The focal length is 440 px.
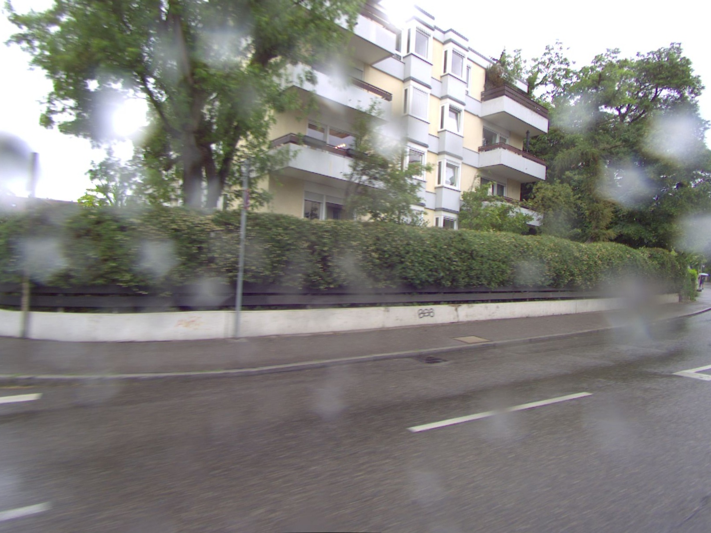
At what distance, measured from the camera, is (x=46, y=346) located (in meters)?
7.07

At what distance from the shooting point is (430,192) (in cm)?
2223

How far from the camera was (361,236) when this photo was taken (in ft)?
31.3

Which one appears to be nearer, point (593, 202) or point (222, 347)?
point (222, 347)

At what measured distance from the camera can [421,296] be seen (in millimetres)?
11056

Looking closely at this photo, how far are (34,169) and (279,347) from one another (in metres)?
5.37

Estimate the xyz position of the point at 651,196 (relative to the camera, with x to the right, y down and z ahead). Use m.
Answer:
(18.31, -4.18, 28.12)

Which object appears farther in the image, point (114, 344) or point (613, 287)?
point (613, 287)

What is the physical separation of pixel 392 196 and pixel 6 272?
8.43 m

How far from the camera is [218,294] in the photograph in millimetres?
7936

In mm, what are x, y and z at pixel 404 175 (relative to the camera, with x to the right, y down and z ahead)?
(1331, -2381, 12023)

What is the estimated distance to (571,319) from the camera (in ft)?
44.9

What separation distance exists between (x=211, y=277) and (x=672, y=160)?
2421cm

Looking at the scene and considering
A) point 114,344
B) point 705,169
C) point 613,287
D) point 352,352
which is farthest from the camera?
point 705,169

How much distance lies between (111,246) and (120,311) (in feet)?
3.53

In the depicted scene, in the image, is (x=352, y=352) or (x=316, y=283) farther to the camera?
(x=352, y=352)

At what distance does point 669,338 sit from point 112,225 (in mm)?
12699

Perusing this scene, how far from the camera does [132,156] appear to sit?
11335 mm

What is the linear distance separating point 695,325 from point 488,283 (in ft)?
23.9

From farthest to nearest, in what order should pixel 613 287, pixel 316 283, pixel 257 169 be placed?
pixel 613 287 > pixel 257 169 > pixel 316 283

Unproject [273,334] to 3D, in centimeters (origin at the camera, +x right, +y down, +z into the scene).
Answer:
(-161, 127, 851)

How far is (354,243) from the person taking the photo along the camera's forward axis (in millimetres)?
9398

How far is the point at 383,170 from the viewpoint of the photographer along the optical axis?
404 inches
